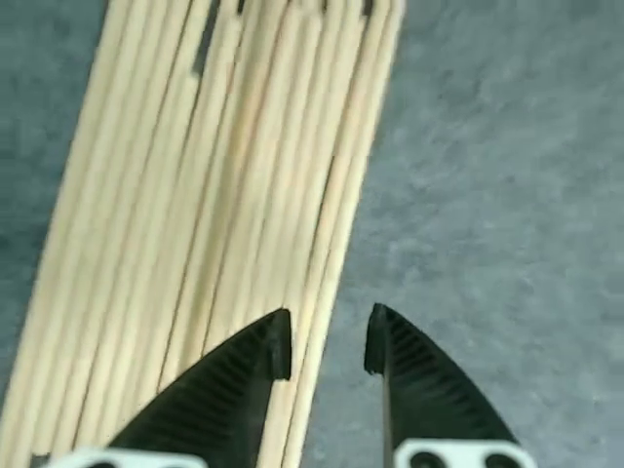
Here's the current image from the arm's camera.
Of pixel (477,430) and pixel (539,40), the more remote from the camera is pixel (539,40).
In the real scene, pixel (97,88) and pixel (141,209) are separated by 4 centimeters, point to point.
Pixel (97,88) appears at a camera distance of 14 centimeters.
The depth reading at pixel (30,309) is 14 centimeters.
